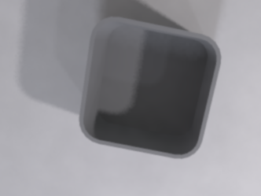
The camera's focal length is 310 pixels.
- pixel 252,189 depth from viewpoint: 32.0 centimeters
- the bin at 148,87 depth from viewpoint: 31.1 centimeters
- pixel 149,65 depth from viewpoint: 30.7 centimeters
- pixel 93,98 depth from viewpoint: 29.0 centimeters
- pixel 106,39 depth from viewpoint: 30.0 centimeters
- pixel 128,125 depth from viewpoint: 32.0 centimeters
